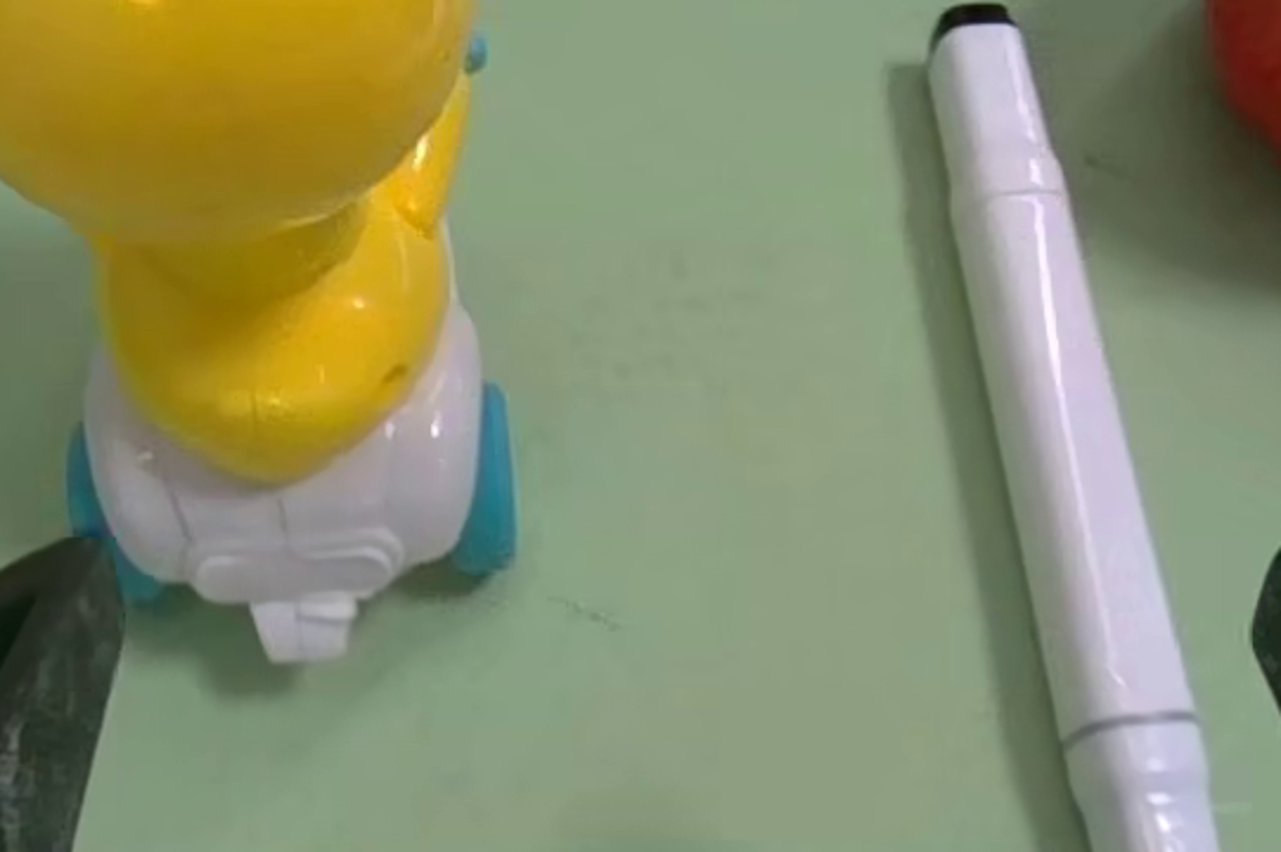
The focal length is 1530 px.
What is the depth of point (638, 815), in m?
0.203
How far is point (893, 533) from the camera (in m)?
0.218
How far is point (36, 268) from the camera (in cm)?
22.8
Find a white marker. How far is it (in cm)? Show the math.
Position in the image: (1092, 569)
Opposite edges: (1017, 526), (1137, 496)
Apparent size = √((1137 − 1017)² + (526 − 496)²) = 124 px
True size ≈ 1.6 cm
Distance from the camera = focal length × true size / apparent size = 1530 × 1.6 / 124 = 19.7 cm
